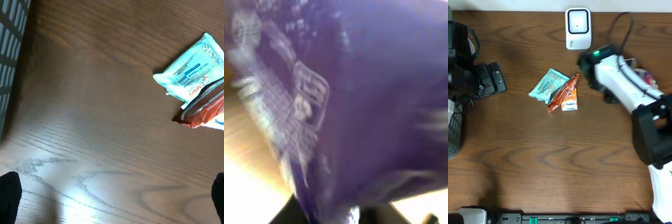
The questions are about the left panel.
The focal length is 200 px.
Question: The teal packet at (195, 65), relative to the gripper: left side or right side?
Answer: right

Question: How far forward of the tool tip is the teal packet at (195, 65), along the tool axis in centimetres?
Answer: about 26.8cm

